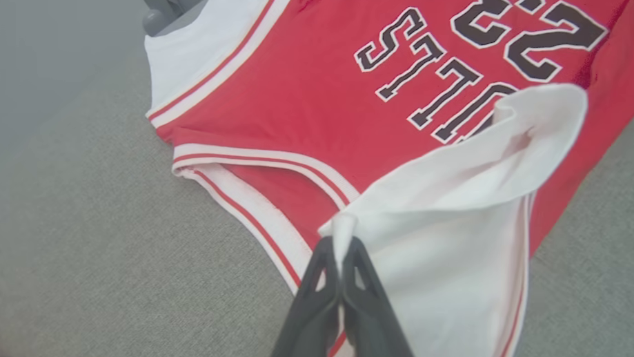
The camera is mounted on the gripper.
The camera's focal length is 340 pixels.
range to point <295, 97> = 23.9 centimeters
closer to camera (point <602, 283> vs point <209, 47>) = point <602, 283>
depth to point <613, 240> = 17.2 centimeters
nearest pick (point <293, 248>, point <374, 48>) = point <293, 248>
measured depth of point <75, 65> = 53.7 centimeters
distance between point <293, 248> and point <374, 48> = 15.3 centimeters
